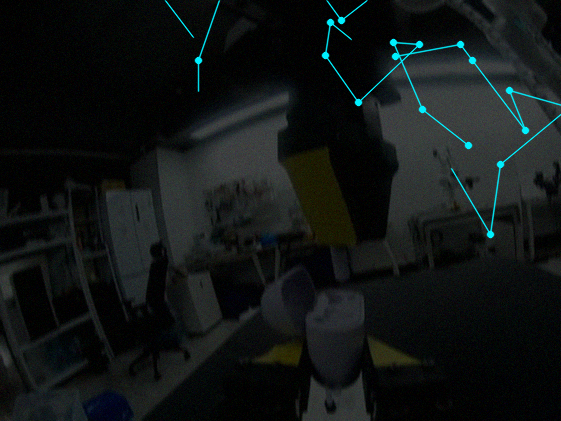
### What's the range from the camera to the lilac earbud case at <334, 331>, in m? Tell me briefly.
Depth: 0.09 meters.

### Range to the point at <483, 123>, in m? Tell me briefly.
Close to 2.30 meters.

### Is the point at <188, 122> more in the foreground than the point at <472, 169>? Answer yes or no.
No

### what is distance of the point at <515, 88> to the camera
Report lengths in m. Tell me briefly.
Maybe 2.07 meters.

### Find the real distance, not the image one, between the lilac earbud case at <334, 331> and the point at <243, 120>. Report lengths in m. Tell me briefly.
Straight line: 3.84 meters.

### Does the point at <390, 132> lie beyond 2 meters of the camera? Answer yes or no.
Yes

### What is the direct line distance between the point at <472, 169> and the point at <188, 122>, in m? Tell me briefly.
My estimate is 3.79 meters.

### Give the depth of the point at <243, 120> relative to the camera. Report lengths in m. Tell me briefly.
The camera is 3.61 meters from the point at <243, 120>.

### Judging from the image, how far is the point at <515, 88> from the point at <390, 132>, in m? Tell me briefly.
~2.08 meters

